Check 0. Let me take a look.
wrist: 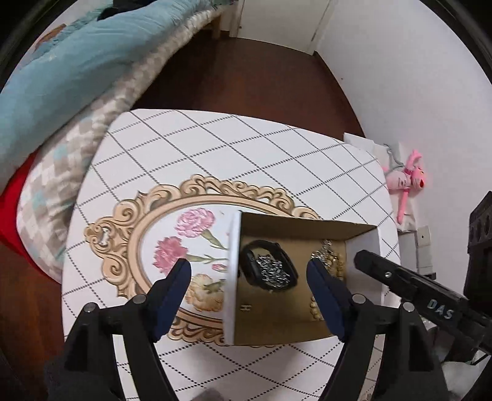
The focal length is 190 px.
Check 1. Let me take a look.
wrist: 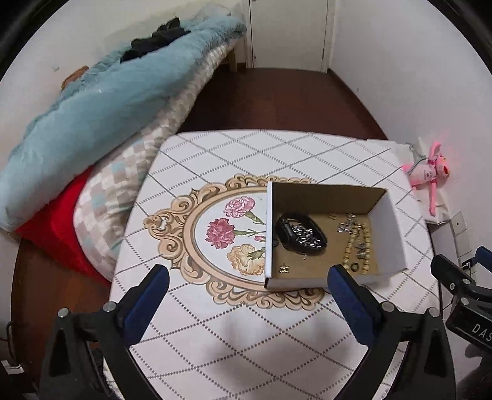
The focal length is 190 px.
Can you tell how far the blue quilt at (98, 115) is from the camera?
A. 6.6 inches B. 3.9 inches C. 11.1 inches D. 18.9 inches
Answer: C. 11.1 inches
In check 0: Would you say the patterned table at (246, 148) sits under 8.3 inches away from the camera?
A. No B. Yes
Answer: A. No
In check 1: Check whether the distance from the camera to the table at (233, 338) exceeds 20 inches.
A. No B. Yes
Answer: A. No
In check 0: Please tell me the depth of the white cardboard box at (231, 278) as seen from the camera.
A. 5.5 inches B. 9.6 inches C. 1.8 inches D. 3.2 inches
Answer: A. 5.5 inches
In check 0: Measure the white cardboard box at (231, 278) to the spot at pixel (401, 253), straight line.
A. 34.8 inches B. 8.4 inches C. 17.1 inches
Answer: A. 34.8 inches
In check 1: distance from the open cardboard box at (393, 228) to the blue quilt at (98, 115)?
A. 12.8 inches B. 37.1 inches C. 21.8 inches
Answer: C. 21.8 inches
